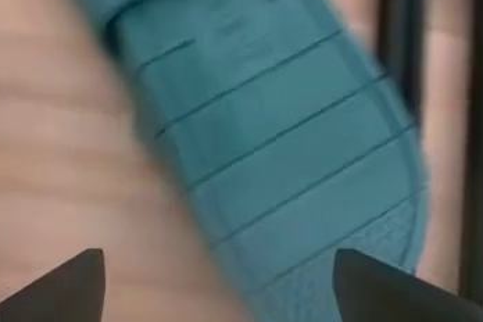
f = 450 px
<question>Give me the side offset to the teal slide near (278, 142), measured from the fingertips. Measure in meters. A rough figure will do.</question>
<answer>0.03 m right.</answer>
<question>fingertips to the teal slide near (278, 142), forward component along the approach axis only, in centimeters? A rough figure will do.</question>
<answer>9 cm from the fingertips.</answer>
